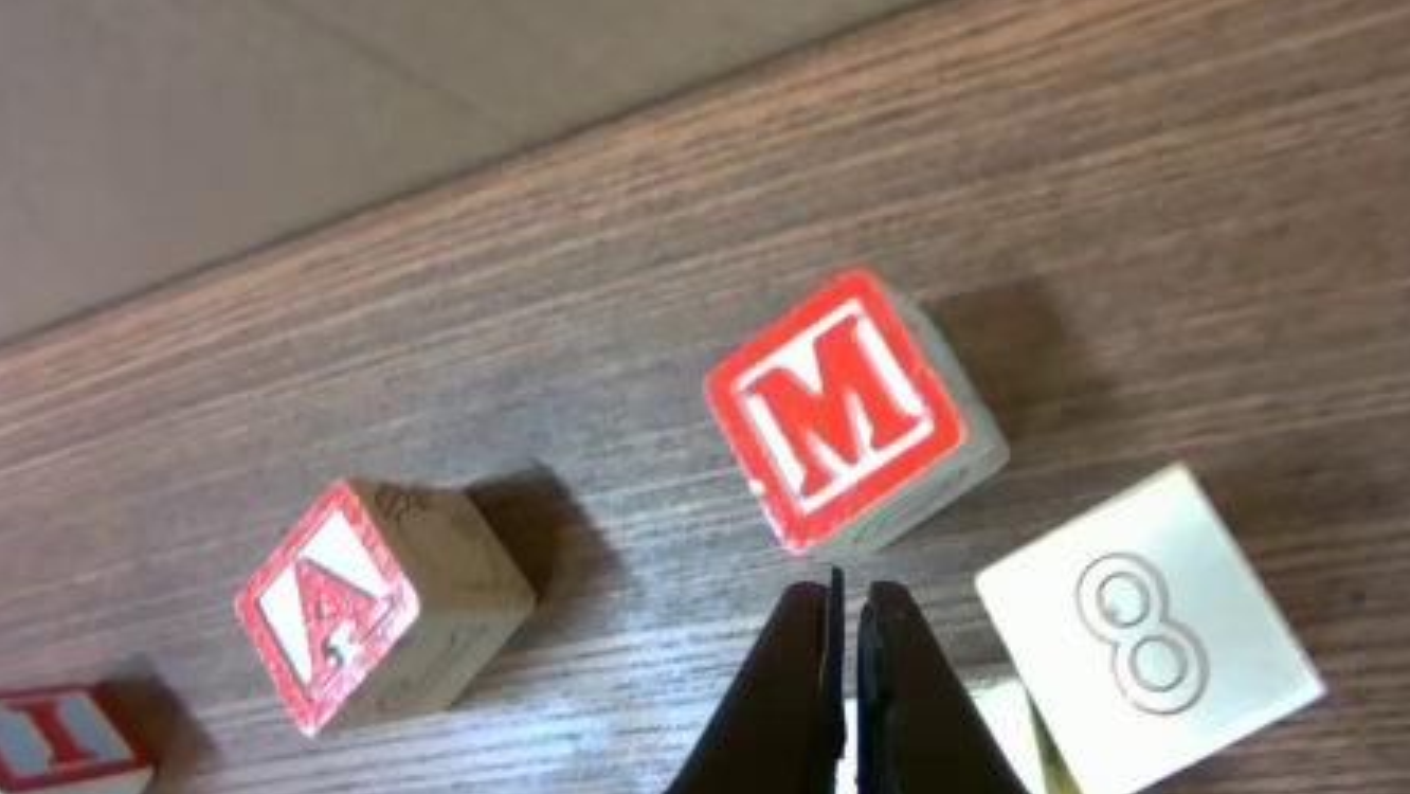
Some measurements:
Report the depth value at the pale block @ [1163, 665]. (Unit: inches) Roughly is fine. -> 5 in
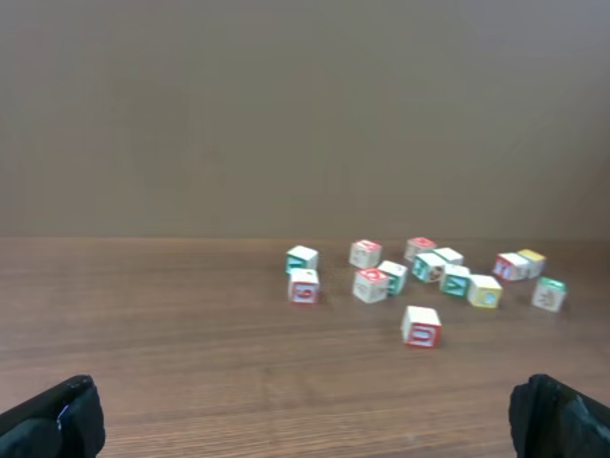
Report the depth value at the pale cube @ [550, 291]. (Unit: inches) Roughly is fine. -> 22 in
